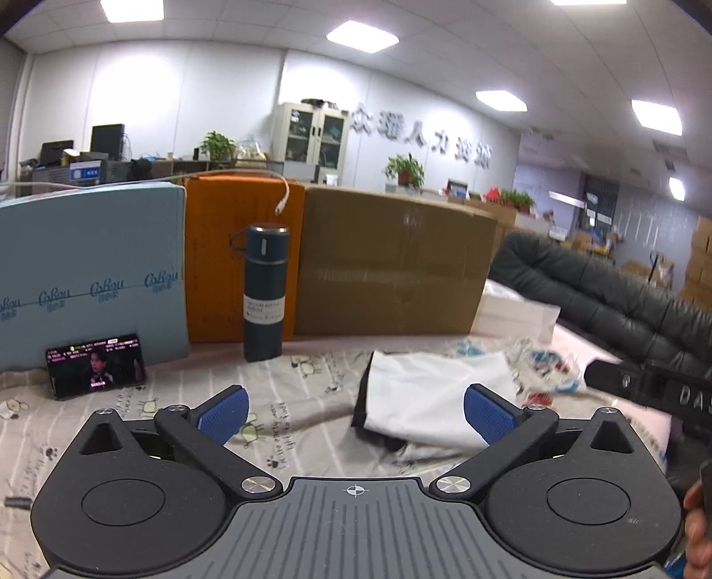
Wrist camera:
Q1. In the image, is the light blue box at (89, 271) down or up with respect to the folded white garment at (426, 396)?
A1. Up

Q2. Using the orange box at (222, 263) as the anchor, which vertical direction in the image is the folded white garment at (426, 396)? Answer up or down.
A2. Down

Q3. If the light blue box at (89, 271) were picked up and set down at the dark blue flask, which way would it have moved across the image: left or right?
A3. Right

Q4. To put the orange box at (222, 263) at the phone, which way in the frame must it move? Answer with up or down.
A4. Down

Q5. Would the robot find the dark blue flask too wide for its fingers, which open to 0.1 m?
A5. No

